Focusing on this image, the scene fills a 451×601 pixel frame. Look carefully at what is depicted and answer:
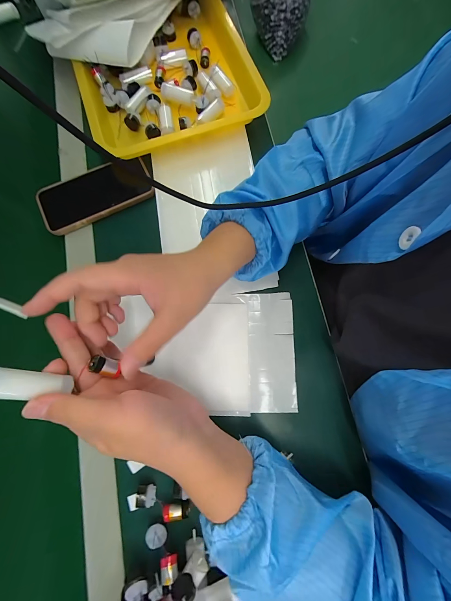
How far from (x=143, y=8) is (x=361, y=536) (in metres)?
0.709

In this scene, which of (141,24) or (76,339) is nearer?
(76,339)

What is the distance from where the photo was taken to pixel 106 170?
0.390m

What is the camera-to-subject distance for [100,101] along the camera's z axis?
1.319 feet

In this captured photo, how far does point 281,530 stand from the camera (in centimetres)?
19.6

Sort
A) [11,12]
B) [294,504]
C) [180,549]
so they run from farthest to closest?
[11,12] → [180,549] → [294,504]

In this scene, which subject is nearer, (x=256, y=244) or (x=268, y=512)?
(x=268, y=512)

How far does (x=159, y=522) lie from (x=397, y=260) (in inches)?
14.32

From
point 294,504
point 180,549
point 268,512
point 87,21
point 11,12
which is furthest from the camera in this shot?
point 11,12

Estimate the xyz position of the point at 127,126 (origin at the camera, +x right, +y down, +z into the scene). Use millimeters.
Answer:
(-152, -270, 394)

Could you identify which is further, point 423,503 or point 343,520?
point 343,520

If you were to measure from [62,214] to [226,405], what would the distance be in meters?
0.360

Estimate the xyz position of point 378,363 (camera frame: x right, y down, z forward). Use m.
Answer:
(0.140, 0.058, 0.231)

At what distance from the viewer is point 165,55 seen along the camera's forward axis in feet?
1.330

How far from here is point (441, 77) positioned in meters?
0.193

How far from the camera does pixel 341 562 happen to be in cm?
20.2

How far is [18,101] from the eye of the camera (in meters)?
0.618

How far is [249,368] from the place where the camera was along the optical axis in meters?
0.325

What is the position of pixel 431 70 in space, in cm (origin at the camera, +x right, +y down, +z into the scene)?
(16.4, -18.2, 20.2)

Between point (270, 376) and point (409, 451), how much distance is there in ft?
0.498

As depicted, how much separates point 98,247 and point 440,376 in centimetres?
42.0

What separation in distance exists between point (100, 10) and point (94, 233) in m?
0.328

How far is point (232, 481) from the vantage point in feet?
0.653
